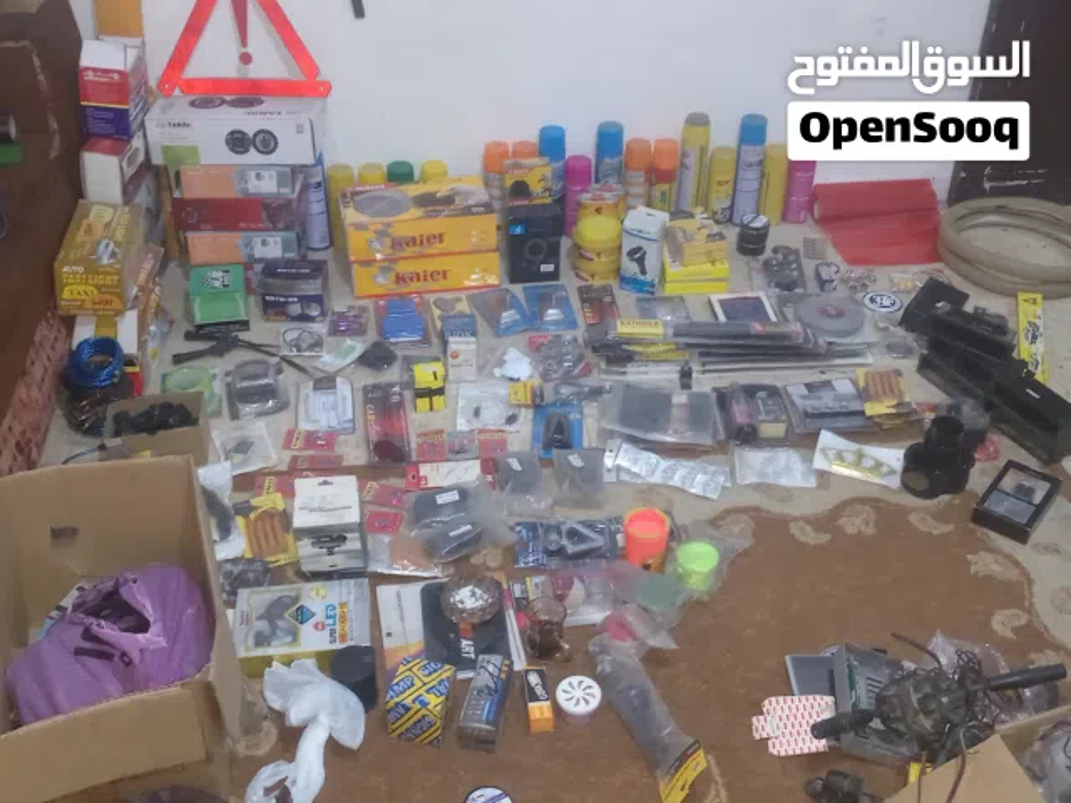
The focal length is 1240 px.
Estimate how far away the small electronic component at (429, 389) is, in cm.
254.4
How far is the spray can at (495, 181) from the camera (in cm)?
308.4
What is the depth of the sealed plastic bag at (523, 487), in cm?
230.6
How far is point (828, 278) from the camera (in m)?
2.920
